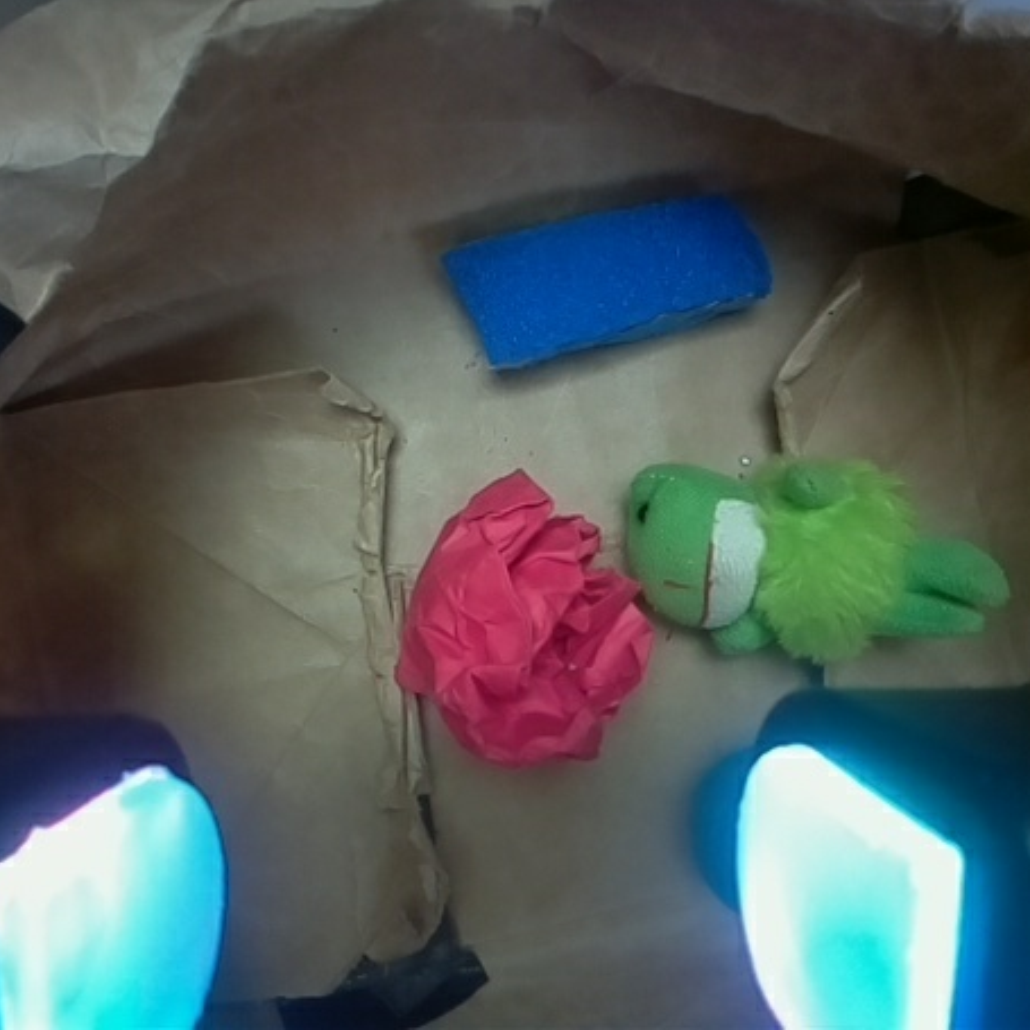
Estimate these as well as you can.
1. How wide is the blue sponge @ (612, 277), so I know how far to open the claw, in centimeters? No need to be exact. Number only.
3
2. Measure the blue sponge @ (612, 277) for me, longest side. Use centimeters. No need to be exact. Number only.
7
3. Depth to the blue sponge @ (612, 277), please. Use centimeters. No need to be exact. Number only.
17
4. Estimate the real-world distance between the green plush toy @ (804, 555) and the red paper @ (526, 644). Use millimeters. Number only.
64
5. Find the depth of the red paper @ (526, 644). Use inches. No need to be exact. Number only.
5
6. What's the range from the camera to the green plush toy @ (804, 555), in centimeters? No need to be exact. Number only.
15
